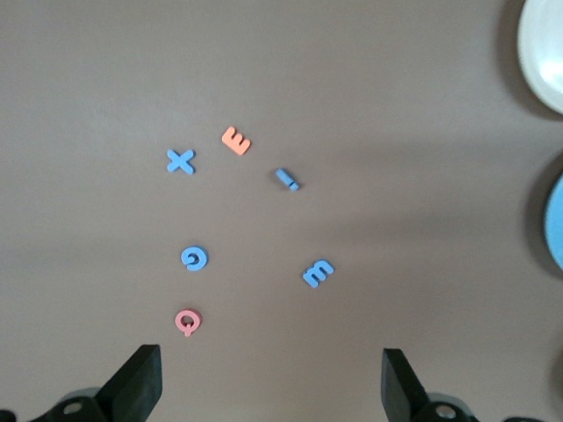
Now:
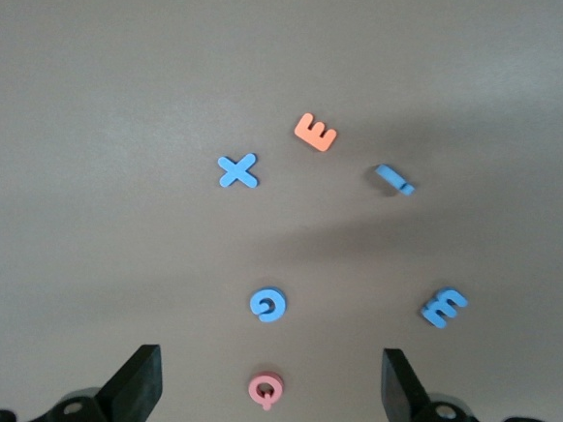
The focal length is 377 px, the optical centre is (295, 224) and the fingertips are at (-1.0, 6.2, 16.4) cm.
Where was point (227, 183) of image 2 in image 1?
[172, 169]
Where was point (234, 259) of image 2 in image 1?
[173, 224]
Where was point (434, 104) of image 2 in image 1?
[318, 131]
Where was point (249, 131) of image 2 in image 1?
[191, 134]
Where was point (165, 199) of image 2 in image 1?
[127, 176]
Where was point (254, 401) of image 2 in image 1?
[178, 329]
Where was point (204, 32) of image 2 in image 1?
[166, 63]
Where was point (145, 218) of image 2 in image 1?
[112, 188]
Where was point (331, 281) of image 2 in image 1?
[241, 245]
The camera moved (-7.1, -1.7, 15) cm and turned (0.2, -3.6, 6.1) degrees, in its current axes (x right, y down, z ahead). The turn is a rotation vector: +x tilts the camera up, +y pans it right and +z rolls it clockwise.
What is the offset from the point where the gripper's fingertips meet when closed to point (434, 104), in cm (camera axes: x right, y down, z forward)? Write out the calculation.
In image 1: (318, 131)
Lens distortion: small
Without the rotation = (318, 131) rotated by (-0.2, 3.6, -6.1) degrees = (332, 129)
Parallax in x = 332 - 434 = -102 px
Pixels from centre = 332 - 295 = 37 px
Depth = (focal length * move right - pixels from centre * move ahead) / parallax = (377 * (-7.1) - 37 * 15) / (-102) = (-2676.7 - 555) / (-102) = -3231.7 / (-102) = 31.7 cm
Right of the camera ~ 11.8 cm
Down from the camera ~ -10.3 cm
From the fingertips = (right, down, depth) - fingertips = (11.8, -10.3, 31.7) - (-1.0, 6.2, 16.4) = (12.8, -16.5, 15.3) cm
Is that point where the fingertips would close? no
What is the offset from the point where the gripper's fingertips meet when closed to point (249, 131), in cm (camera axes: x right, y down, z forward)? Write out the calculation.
In image 1: (191, 134)
Lens distortion: small
Without the rotation = (191, 134) rotated by (-0.2, 3.6, -6.1) degrees = (207, 147)
Parallax in x = 207 - 249 = -42 px
Pixels from centre = 207 - 295 = -88 px
Depth = (focal length * move right - pixels from centre * move ahead) / parallax = (377 * (-7.1) - (-88) * 15) / (-42) = (-2676.7 - (-1320)) / (-42) = -1356.7 / (-42) = 32.3 cm
Right of the camera = (x - centre x) * depth / focal length = (249 - 295) * 32.3 / 377 = -3.9 cm
Down from the camera = (y - centre y) * depth / focal length = (131 - 224) * 32.3 / 377 = -8.0 cm
From the fingertips = (right, down, depth) - fingertips = (-3.9, -8.0, 32.3) - (-1.0, 6.2, 16.4) = (-2.9, -14.2, 15.9) cm
Is that point where the fingertips would close? no
